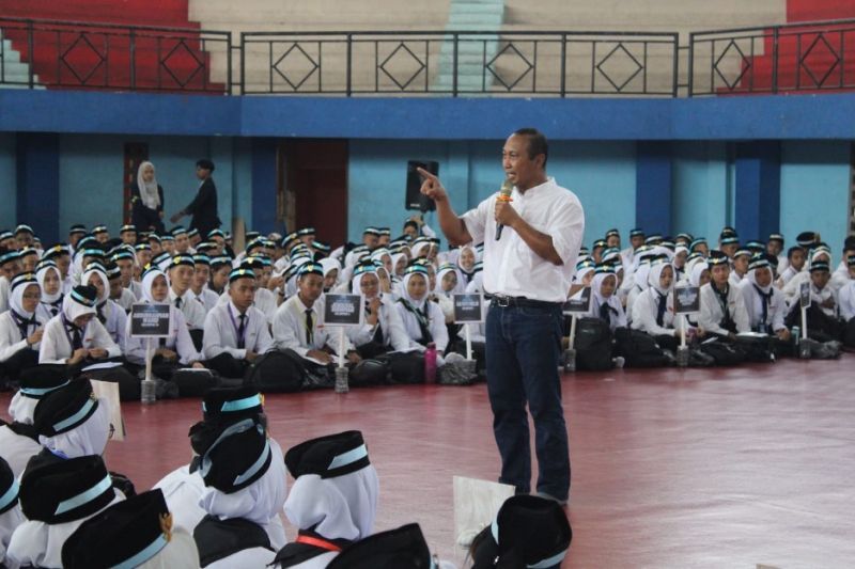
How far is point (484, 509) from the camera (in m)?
5.54
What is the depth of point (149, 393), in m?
11.20
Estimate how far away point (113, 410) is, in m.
7.85
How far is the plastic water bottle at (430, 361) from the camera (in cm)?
1270.3
